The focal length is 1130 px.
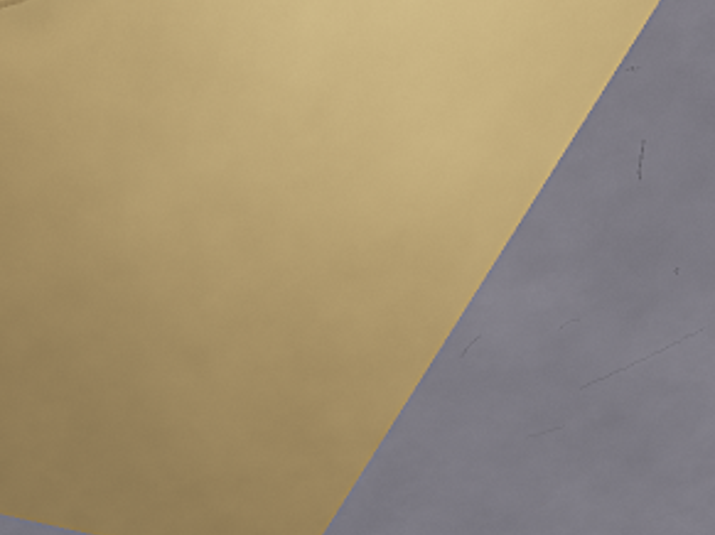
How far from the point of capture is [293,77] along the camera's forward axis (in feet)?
1.403

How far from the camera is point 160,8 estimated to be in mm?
401

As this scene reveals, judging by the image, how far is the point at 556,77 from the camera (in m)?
0.456

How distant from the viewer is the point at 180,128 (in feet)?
1.398

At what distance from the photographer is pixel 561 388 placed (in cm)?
53.9

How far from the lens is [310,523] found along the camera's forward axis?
1.798ft

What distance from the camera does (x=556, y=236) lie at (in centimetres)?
49.4

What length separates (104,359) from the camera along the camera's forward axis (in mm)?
471

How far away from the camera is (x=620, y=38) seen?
0.454 metres
